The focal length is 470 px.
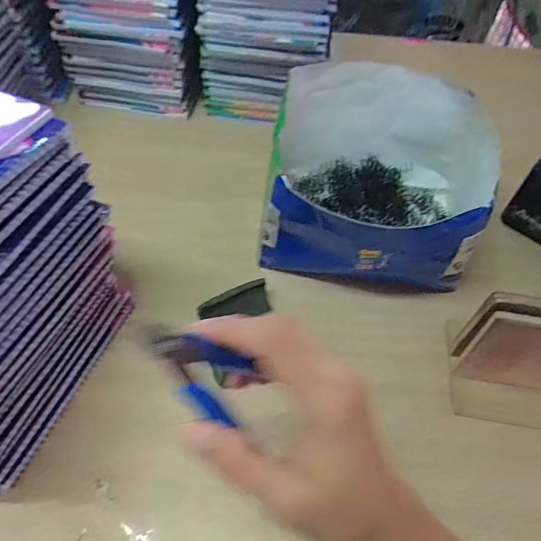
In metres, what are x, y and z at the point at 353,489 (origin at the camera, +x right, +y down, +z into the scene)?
(0.038, 0.101, 0.217)

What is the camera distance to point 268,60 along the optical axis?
0.607 meters

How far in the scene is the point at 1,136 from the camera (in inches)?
11.28

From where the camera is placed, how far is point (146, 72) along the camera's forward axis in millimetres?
626

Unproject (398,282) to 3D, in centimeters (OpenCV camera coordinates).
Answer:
(12.9, 1.2, 47.7)

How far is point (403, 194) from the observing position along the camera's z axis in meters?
0.586

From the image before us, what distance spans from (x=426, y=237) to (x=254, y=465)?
0.263 meters

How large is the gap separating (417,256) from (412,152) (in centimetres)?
20.6

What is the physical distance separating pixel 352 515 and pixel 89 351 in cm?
30.3

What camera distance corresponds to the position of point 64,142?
0.316m

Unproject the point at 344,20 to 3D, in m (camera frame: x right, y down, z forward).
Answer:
(0.385, -1.303, 2.460)

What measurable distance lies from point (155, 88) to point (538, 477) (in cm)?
62.6

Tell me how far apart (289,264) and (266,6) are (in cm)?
30.6

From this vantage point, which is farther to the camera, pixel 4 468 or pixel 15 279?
pixel 4 468

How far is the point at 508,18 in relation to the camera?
162.4 cm

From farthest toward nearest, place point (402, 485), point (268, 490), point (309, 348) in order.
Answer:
point (402, 485)
point (309, 348)
point (268, 490)

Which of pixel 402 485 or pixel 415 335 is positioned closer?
pixel 402 485

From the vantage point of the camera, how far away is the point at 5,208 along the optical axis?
0.945 feet

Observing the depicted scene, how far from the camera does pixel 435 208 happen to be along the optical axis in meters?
0.581

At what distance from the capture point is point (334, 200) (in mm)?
583

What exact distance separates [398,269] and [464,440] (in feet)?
0.545

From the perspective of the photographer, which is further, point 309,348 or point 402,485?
point 402,485

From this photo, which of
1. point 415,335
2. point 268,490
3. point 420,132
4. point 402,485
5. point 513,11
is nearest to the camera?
point 268,490
